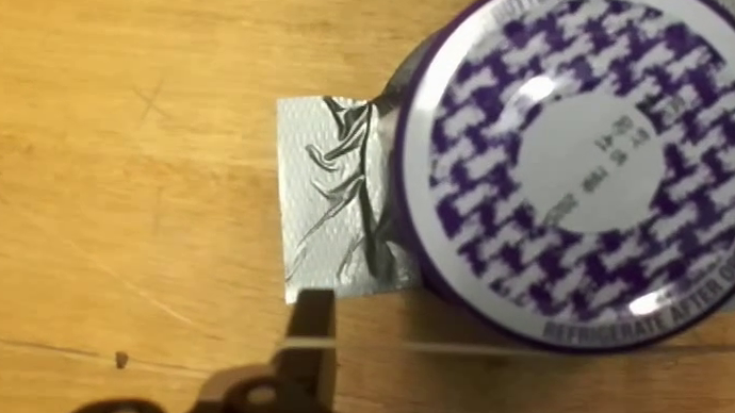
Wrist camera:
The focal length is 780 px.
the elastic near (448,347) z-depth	26.8 cm.
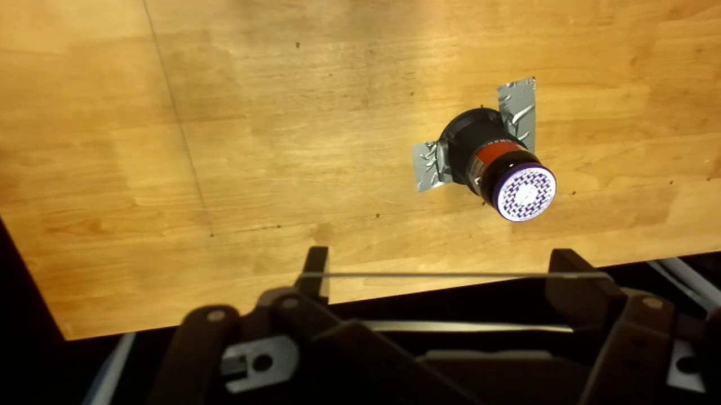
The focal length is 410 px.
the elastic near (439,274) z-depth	62.4 cm.
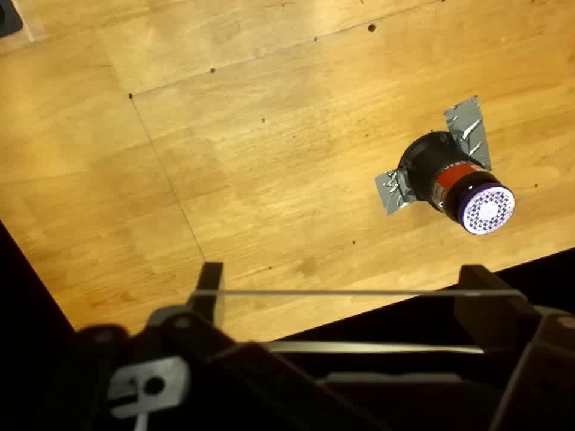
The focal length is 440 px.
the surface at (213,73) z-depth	52.3 cm.
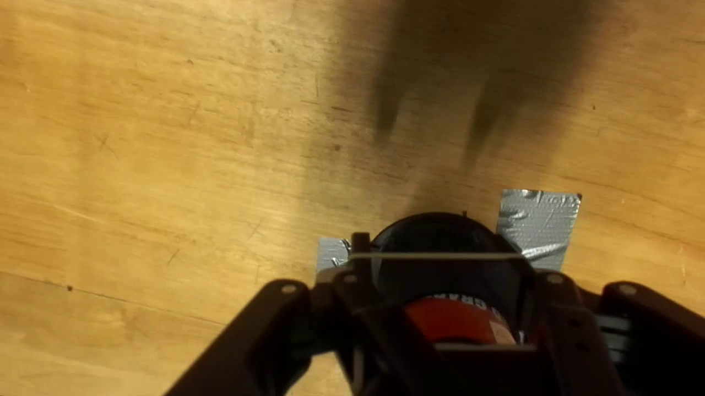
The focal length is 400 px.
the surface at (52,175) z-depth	27.7 cm.
